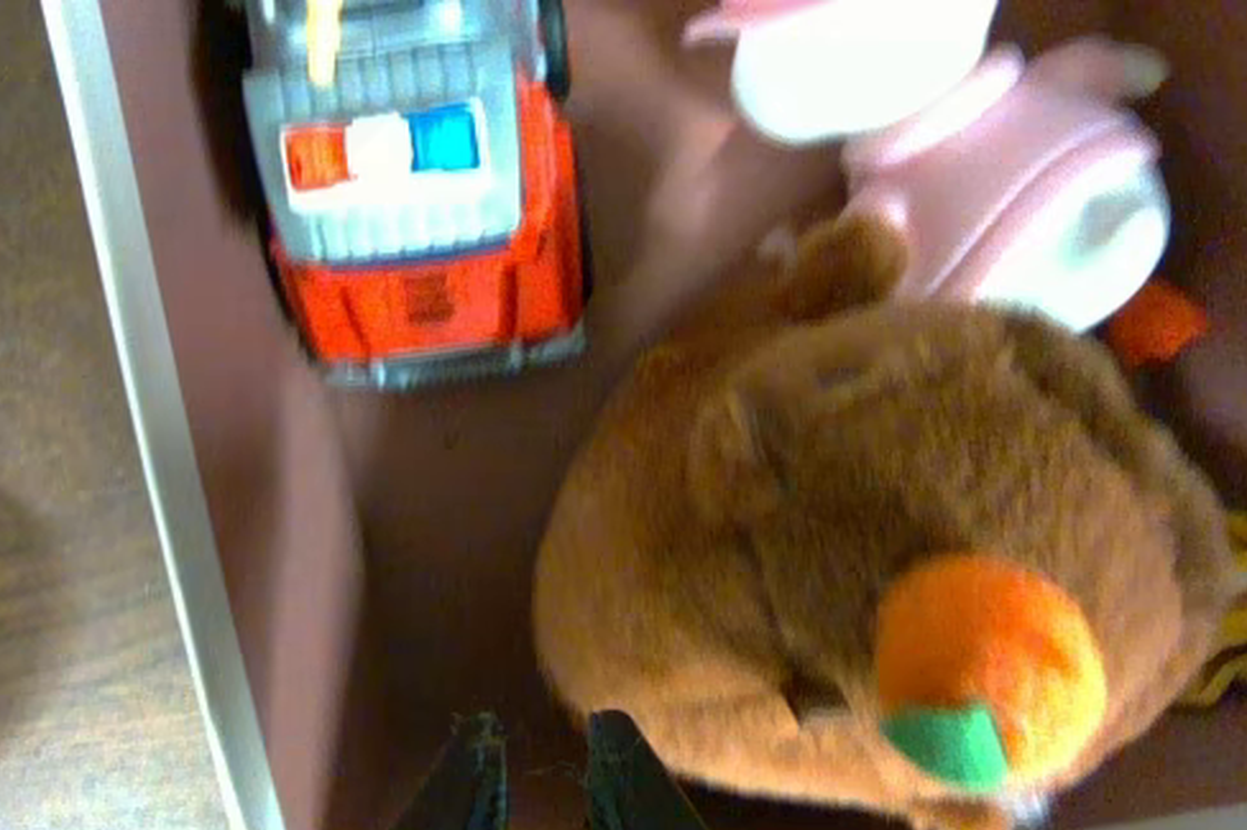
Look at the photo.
The brown plush @ (834, 445) width? Measure in centimeters. Answer: A grasp on the brown plush @ (834, 445) requires a jaw opening of about 9.3 cm.
I'd like the distance from the camera to the brown plush @ (834, 445). Measure in centimeters. Answer: In this image, the depth of the brown plush @ (834, 445) is roughly 10.9 cm.
